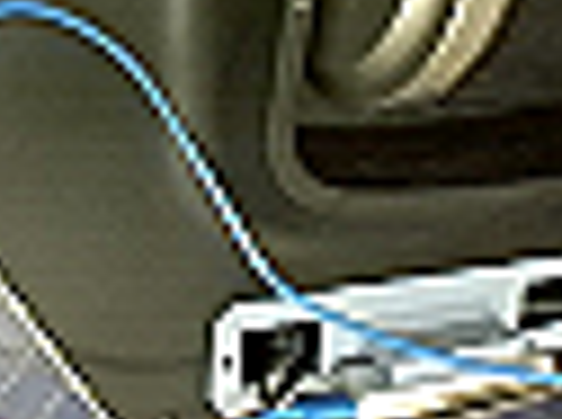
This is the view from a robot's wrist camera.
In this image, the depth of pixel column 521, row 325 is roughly 42.0 centimeters.
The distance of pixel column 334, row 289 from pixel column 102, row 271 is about 11.0 centimeters.
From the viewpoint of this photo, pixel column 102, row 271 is 30.3 centimeters away.
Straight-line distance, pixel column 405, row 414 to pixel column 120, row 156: 17.6 centimeters.
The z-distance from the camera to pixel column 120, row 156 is 29.1 centimeters.
